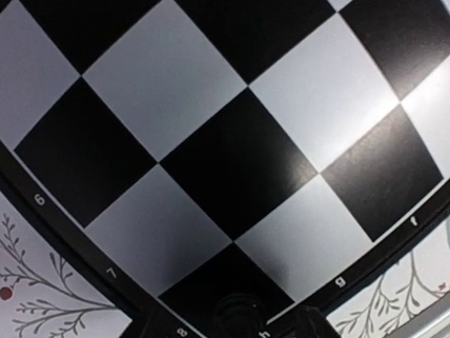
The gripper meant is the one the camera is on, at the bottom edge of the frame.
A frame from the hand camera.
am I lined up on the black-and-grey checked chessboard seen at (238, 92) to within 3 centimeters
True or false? False
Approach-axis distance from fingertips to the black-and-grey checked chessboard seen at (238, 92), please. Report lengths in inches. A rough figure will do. 1 inch along the approach axis.
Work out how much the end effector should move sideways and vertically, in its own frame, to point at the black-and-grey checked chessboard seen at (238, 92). You'd move 0.2 centimeters right and 5.9 centimeters up.
